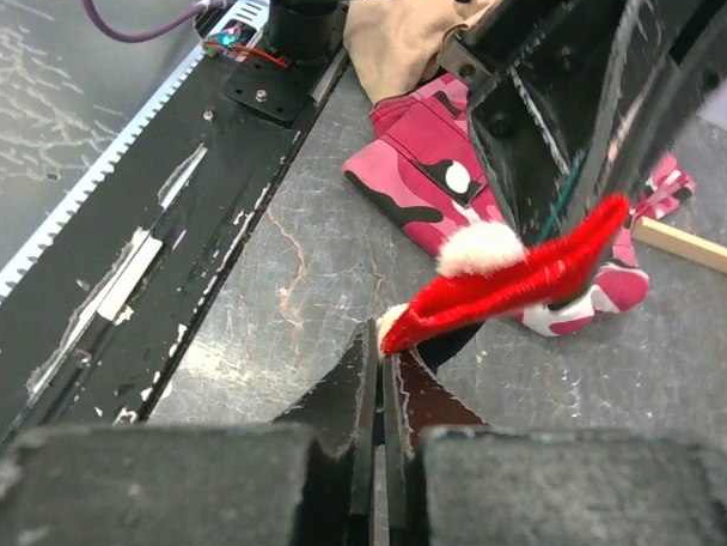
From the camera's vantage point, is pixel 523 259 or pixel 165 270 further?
pixel 165 270

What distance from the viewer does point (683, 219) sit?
56.7 centimetres

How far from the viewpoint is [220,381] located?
0.362m

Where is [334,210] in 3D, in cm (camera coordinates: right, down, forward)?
(-2.5, -5.5, 45.4)

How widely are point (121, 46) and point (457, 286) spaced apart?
1.578 feet

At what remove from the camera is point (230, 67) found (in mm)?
497

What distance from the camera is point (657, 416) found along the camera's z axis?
1.427ft

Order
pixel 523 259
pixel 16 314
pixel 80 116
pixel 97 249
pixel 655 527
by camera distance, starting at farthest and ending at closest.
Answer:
1. pixel 80 116
2. pixel 97 249
3. pixel 16 314
4. pixel 523 259
5. pixel 655 527

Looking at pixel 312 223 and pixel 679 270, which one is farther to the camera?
pixel 679 270

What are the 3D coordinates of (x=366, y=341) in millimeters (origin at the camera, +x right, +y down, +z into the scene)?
(1, 17, 126)

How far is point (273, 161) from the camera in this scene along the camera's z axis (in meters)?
0.461

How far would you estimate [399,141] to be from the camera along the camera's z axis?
0.464m

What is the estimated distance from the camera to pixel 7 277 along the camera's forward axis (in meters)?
0.358

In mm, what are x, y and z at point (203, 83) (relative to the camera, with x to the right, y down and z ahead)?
(-145, -173, 479)

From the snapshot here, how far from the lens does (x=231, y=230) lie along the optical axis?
0.419m

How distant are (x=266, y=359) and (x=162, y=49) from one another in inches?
12.40

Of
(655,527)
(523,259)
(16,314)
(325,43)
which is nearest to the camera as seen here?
(655,527)

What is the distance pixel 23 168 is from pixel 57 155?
0.026 metres

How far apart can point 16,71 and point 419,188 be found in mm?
347

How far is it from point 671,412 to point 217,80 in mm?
508

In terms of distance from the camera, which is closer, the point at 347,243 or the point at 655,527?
the point at 655,527

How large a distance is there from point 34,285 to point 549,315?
38.0 centimetres

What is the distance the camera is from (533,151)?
0.166 metres
